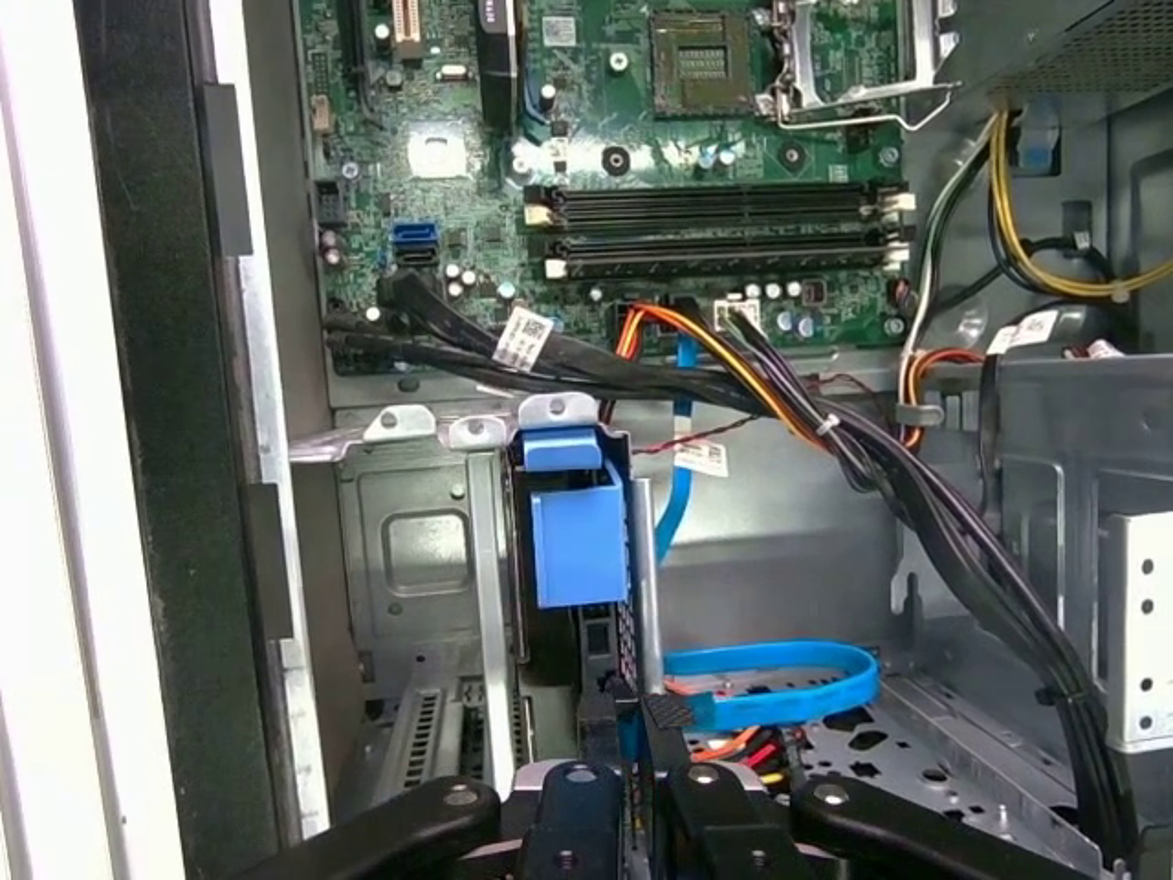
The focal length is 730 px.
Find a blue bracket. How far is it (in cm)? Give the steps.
Location: (580, 523)
Edge pixels: (569, 428), (586, 603)
Apparent size = √((586 - 569)² + (603 - 428)²) = 176 px
Physical size ≈ 4.0 cm
Depth = focal length × physical size / apparent size = 730 × 4.0 / 176 = 16.6 cm
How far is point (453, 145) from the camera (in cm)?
28.7
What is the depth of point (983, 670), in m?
0.29
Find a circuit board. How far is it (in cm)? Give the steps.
Location: (646, 83)
Edge pixels: (312, 174), (900, 174)
Apparent size = 900 - 312 = 588 px
Physical size ≈ 24.4 cm
Depth = focal length × physical size / apparent size = 730 × 24.4 / 588 = 30.3 cm
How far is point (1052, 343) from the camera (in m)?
0.24
